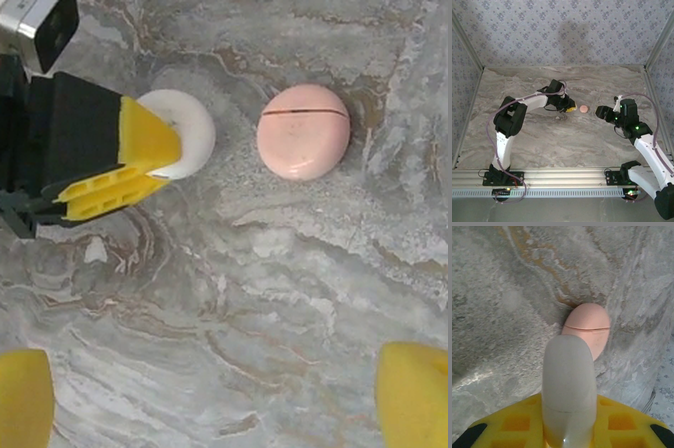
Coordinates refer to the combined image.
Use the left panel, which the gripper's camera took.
How wide does the hand have to open to take the pink case at (303, 128)?
4.9 centimeters
